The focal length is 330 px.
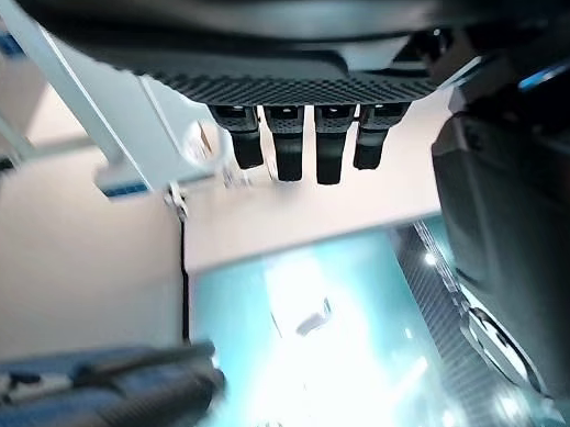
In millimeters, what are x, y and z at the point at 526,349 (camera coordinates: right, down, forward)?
(49, 28, 63)

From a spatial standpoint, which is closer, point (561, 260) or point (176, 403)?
point (561, 260)

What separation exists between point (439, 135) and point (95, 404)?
253mm

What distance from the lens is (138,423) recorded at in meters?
0.176

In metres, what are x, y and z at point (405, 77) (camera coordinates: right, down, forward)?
(0.023, -0.026, 0.062)

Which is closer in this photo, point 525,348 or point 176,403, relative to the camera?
point 525,348

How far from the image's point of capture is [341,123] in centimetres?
12.7

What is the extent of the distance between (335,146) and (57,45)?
704 mm

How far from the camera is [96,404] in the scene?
21.2 cm

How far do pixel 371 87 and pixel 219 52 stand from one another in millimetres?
31

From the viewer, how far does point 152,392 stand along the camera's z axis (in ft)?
0.653

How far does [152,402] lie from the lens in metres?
0.191

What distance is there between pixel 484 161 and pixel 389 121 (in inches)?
2.66

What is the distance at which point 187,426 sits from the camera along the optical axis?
7.84 inches

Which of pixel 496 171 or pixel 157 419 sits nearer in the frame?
pixel 496 171

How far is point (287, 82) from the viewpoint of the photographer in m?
0.068

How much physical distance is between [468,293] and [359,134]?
0.324 ft

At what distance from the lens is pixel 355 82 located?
0.066m

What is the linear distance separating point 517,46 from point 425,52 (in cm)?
1.4

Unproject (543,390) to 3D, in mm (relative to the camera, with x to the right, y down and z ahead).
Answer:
(54, 37, 65)

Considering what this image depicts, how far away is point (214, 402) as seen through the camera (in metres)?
0.221
